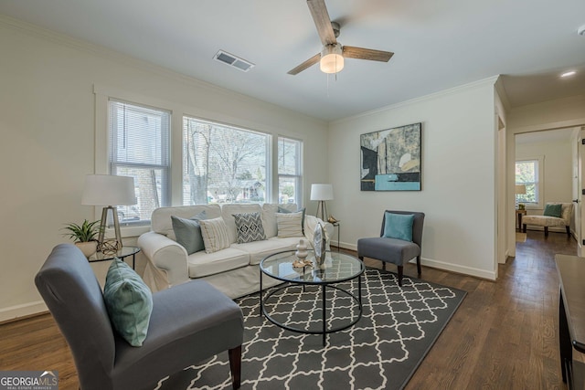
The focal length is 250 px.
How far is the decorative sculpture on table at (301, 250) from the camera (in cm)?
234.4
